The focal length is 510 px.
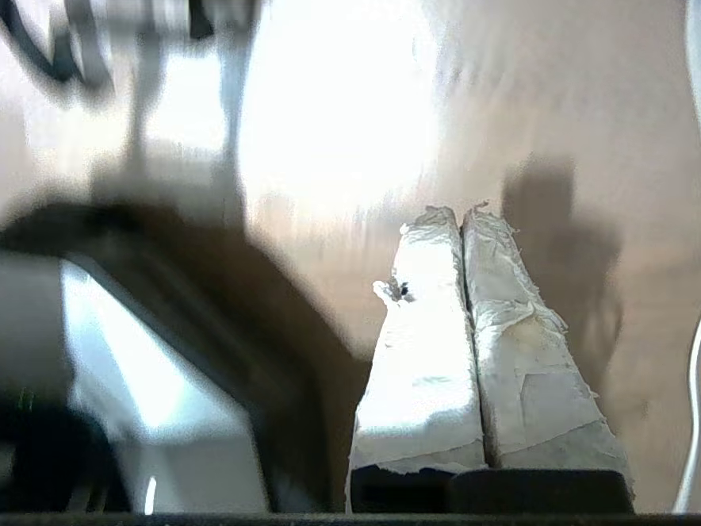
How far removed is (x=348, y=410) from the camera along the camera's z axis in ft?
2.145

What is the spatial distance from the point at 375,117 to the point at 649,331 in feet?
1.328

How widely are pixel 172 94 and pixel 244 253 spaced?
0.188 m

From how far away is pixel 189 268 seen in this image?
2.053ft

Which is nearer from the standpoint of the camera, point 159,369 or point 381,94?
point 159,369

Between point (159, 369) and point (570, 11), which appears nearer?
point (159, 369)

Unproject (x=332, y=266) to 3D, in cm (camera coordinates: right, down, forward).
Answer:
(-1.9, 0.5, 59.9)

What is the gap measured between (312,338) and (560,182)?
0.340m

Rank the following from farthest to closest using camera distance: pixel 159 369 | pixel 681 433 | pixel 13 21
pixel 681 433 > pixel 13 21 > pixel 159 369

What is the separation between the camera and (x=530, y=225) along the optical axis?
0.555 meters

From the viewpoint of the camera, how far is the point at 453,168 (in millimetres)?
551

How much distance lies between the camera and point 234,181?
590 millimetres

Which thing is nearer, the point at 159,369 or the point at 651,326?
the point at 159,369

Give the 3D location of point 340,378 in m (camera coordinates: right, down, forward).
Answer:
(-0.010, 0.142, 0.638)

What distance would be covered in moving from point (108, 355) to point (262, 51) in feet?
1.132

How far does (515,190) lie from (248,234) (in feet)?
1.002

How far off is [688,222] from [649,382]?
203 millimetres

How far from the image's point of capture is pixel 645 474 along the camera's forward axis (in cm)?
62.9

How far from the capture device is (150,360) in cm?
36.7

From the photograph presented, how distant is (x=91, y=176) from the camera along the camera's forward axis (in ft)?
2.003

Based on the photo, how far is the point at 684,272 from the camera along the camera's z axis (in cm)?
54.3

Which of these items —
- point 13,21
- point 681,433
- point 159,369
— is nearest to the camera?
point 159,369

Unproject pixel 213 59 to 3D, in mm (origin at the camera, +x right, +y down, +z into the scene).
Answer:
(-143, -215, 559)
